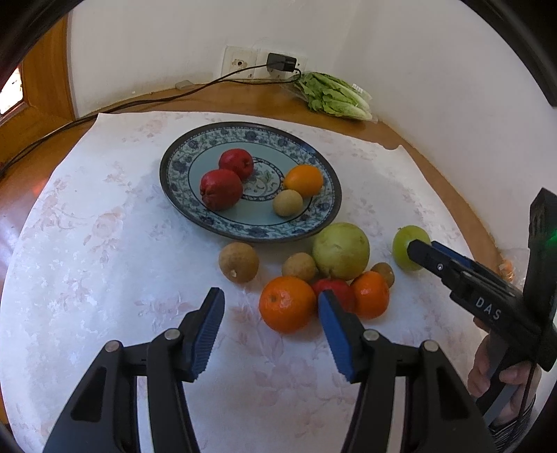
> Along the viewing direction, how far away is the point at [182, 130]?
0.238 m
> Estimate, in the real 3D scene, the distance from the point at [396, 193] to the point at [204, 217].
0.263 m
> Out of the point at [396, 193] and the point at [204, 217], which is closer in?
The point at [204, 217]
